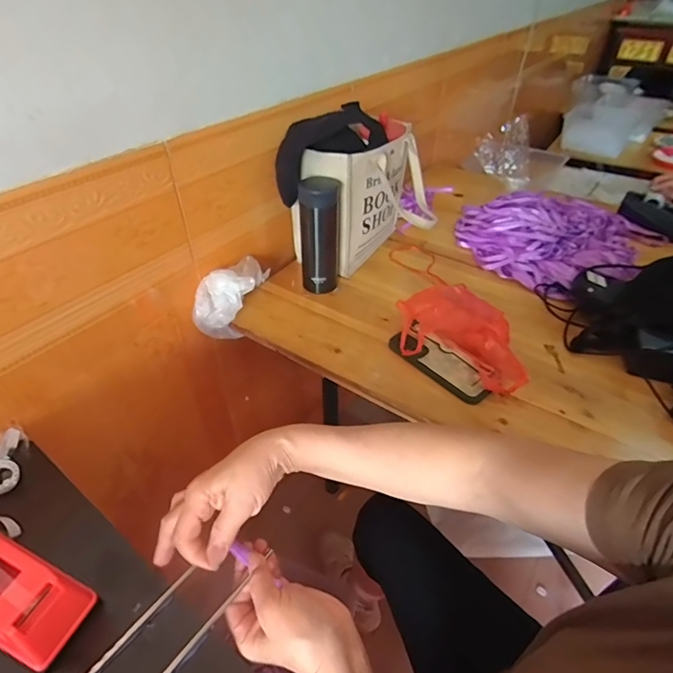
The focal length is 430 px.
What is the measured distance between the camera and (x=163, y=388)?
0.765 metres

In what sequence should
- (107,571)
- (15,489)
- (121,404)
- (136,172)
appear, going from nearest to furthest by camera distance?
(107,571) → (15,489) → (136,172) → (121,404)

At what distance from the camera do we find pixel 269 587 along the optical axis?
37.7 cm

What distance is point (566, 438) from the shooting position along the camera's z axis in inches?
22.07

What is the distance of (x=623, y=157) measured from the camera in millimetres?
1991

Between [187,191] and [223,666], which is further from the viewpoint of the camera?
[187,191]

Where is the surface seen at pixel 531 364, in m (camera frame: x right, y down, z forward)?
(0.293, 0.042, 0.652)

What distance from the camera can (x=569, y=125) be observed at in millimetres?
2236

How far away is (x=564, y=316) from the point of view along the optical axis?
73.2 centimetres

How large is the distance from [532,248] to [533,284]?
0.231 ft

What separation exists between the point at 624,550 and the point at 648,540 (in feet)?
0.069

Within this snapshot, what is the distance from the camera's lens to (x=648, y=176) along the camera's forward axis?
201.5 cm

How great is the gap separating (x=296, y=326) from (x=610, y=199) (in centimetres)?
157.5

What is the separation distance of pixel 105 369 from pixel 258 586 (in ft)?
1.367

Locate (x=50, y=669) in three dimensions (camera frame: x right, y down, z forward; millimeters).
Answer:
(-239, 278, 362)

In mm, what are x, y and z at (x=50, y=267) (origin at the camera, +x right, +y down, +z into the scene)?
(-338, -82, 514)

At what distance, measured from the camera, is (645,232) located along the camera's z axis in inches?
37.67

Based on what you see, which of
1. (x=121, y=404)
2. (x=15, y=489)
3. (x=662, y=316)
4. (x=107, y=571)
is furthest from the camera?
(x=121, y=404)

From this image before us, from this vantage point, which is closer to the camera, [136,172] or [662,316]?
[136,172]

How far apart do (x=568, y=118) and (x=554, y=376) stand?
2.055m

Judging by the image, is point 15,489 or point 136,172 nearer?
point 15,489

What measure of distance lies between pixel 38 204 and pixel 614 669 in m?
0.643

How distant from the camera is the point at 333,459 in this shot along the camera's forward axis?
41.5 cm
